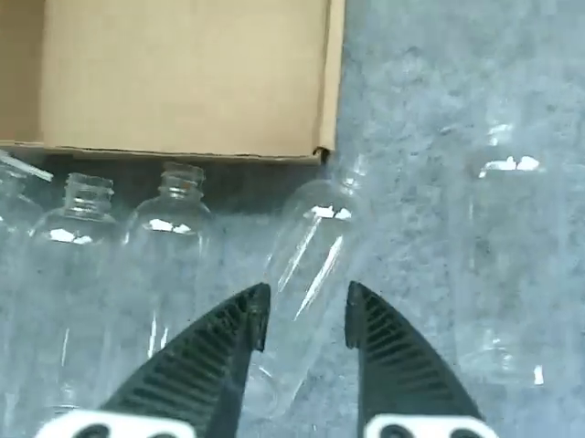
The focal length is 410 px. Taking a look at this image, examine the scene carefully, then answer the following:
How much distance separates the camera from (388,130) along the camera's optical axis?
0.19 metres

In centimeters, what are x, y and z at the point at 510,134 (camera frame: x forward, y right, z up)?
(18.6, 9.3, 3.8)

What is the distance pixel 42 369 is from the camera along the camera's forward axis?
0.20 m

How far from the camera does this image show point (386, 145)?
0.19 metres

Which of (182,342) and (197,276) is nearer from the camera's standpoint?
(182,342)

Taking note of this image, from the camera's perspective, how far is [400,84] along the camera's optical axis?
0.19 metres

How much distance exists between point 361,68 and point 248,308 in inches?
5.10

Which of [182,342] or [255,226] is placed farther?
[255,226]

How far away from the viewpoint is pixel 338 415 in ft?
0.63

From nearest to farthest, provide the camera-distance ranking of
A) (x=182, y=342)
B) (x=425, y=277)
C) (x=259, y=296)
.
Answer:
(x=182, y=342)
(x=259, y=296)
(x=425, y=277)

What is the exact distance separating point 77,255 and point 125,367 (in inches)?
2.30

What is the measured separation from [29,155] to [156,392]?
0.541 ft

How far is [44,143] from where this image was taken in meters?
0.20

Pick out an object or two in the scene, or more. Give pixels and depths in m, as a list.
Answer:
- box [184, 74]: 0.196 m
- bottle necks [181, 177]: 0.173 m

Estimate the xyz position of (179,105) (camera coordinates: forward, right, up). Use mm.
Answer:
(196, -58, 54)

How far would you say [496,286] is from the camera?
185 mm

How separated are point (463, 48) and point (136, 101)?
0.15 meters

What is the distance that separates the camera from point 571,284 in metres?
0.18
